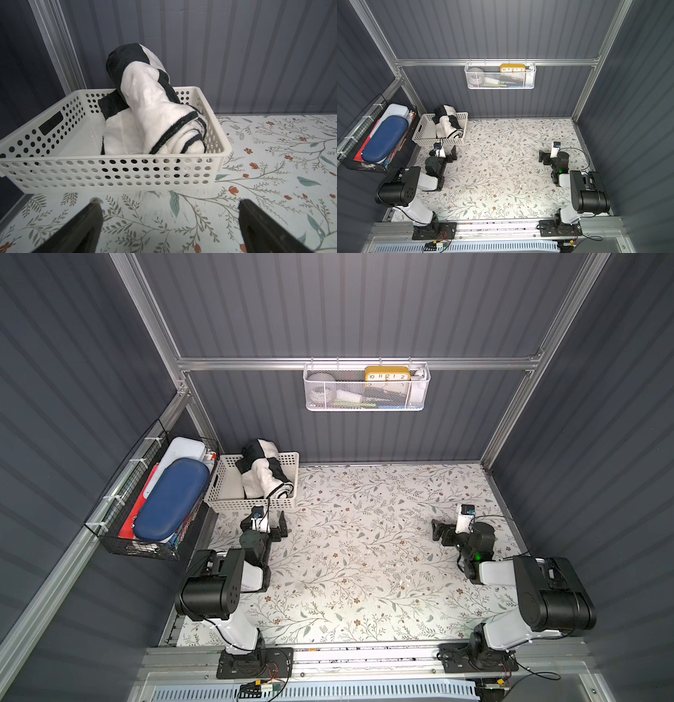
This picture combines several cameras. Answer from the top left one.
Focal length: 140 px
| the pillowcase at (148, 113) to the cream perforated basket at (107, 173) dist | 9.9 centimeters |
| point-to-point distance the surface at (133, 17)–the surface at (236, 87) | 33.4 centimeters |
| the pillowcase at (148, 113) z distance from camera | 18.7 centimeters |
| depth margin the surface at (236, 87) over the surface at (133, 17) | 9.6 centimeters |
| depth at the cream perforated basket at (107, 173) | 20.1 centimeters |
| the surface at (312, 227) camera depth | 18.2 centimeters |
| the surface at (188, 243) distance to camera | 17.3 centimeters |
